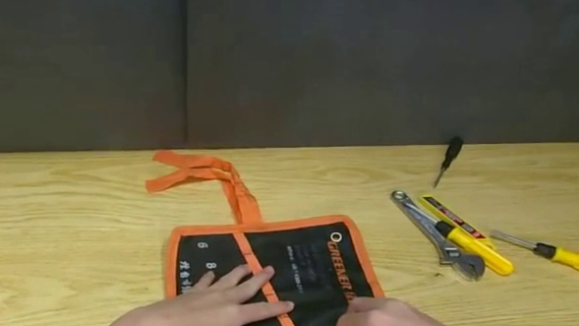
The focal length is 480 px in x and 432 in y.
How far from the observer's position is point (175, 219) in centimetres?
52.5

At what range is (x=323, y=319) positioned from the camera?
432 millimetres

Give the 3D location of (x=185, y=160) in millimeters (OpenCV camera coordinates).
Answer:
(-130, -3, 598)

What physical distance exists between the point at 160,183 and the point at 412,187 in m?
0.30

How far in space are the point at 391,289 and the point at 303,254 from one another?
97mm

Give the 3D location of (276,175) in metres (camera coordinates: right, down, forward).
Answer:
(-0.016, 0.018, 0.592)

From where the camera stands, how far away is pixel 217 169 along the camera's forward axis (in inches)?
22.95

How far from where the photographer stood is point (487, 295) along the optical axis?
47.7 cm

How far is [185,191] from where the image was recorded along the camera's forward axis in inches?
22.00

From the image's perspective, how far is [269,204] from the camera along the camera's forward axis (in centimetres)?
55.6

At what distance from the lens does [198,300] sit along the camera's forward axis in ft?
1.19

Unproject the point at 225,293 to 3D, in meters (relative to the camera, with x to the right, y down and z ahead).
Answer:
(-0.055, 0.125, 0.403)

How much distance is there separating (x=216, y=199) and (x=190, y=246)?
0.08m

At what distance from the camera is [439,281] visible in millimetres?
485

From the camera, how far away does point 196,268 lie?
0.47 meters

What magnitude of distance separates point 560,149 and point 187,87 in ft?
1.63

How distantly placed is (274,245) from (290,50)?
0.22 m
